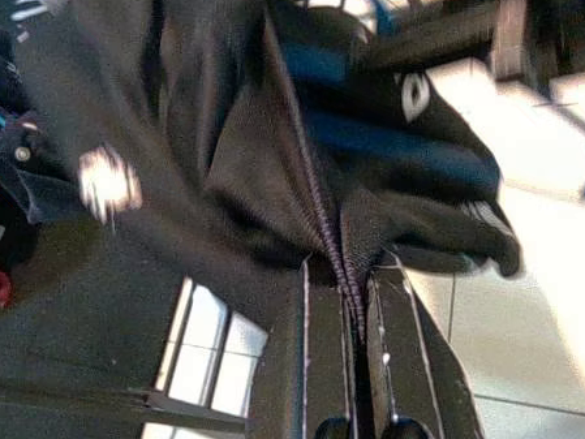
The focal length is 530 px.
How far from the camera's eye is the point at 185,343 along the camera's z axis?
119.5cm

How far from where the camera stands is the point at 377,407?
0.07 metres

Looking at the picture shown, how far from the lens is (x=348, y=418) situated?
0.225ft

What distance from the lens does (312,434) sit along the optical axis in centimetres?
6.8

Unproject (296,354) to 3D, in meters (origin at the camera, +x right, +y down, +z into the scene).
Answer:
(0.001, 0.020, 0.079)

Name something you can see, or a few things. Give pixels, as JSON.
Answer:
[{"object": "black garment", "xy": [216, 137]}]

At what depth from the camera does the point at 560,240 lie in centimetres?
88.0

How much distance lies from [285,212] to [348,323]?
3.9 centimetres

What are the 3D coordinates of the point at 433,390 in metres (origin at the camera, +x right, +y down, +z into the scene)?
(0.019, 0.022, 0.071)

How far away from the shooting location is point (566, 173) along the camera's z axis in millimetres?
917

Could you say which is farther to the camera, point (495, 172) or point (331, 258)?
point (495, 172)

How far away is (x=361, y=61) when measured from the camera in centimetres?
18.9

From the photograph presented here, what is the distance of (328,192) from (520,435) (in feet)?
2.79

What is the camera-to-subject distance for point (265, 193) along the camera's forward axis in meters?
0.12

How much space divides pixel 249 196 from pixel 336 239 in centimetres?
3.2

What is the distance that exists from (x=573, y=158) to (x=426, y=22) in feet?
2.83

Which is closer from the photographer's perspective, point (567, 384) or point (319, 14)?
point (319, 14)

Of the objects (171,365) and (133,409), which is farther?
(171,365)
